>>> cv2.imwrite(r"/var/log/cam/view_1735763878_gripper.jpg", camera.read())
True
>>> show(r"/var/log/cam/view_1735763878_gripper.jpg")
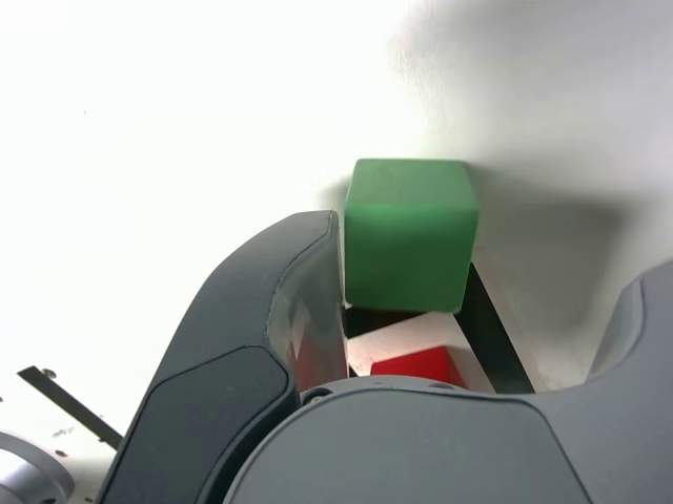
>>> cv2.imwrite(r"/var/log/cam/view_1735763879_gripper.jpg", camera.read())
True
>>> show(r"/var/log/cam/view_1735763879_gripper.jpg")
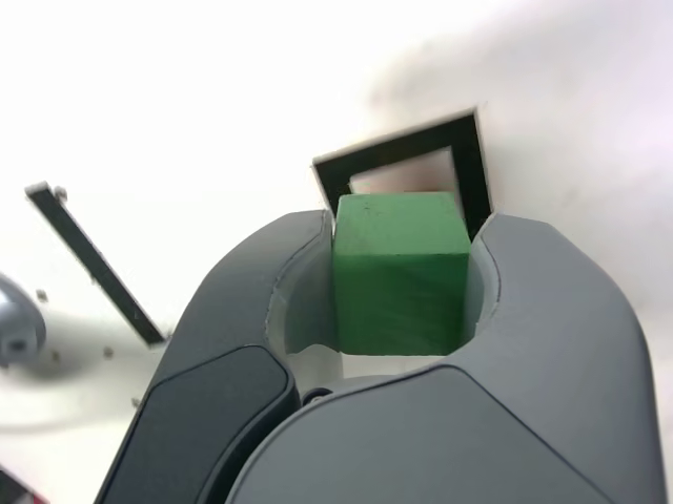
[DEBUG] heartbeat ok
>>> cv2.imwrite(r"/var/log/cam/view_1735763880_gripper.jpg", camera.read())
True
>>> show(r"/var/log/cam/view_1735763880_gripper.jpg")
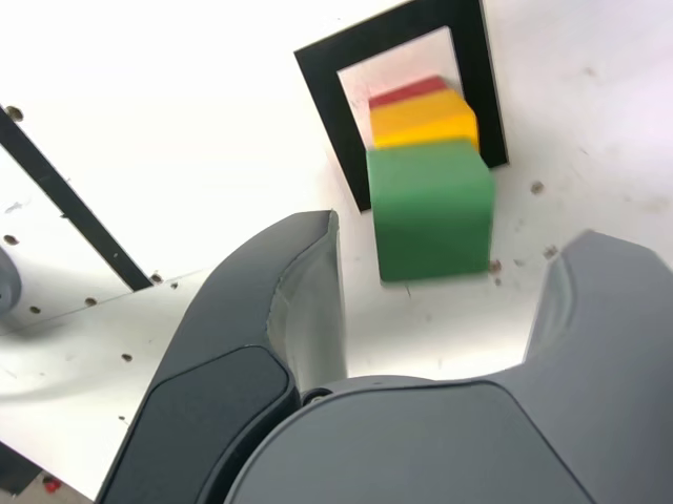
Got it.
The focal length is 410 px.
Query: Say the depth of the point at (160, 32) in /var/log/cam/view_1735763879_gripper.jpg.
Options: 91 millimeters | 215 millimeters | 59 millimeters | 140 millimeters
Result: 215 millimeters
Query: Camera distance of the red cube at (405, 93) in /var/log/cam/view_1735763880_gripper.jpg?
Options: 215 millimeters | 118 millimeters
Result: 215 millimeters
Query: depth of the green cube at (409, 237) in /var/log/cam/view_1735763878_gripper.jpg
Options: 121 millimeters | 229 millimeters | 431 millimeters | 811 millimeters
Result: 121 millimeters
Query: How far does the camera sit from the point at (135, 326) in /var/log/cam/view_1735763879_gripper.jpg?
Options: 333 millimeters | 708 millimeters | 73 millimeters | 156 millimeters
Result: 333 millimeters
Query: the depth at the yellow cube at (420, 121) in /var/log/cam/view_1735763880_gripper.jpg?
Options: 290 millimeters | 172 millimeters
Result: 172 millimeters
